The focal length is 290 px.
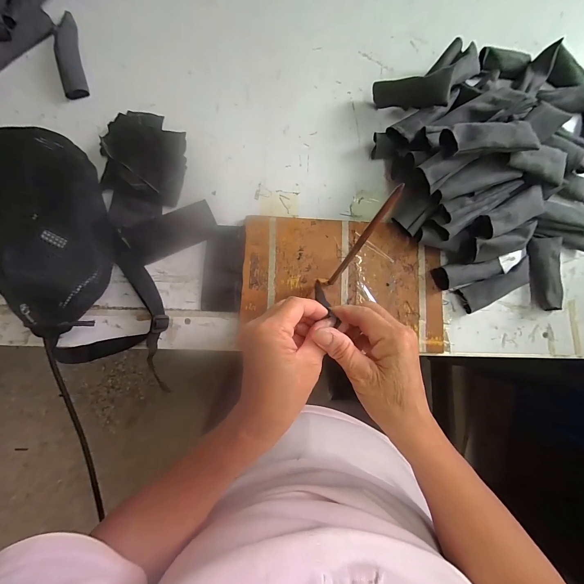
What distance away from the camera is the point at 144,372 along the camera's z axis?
3.648 feet

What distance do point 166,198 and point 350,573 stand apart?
437 millimetres

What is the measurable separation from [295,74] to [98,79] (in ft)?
0.969

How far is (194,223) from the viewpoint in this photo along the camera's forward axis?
1.331ft

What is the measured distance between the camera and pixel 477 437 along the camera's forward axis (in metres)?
0.902

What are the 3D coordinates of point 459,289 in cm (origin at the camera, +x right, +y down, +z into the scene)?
(23.2, -0.4, 40.1)

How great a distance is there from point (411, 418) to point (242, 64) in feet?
1.776

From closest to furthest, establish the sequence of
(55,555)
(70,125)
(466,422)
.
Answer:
(55,555) < (70,125) < (466,422)

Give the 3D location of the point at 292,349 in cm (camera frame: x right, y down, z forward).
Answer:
(0.0, 4.5, 22.6)

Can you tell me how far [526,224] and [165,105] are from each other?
53.7cm

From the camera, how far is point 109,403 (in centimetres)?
107.1

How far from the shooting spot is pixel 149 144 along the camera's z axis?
408 millimetres

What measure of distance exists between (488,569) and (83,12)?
0.828 meters

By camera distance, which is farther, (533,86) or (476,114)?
(533,86)

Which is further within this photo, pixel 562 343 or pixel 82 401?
pixel 82 401

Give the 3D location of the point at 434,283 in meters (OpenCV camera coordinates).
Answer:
(0.196, -0.012, 0.398)

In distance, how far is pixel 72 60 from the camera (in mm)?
422

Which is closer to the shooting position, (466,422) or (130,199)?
(130,199)

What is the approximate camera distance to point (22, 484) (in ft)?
3.345

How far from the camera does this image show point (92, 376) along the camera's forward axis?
43.46 inches

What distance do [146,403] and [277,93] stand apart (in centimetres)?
111.2

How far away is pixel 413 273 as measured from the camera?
0.400 m

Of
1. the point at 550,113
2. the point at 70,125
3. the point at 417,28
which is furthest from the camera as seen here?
the point at 417,28
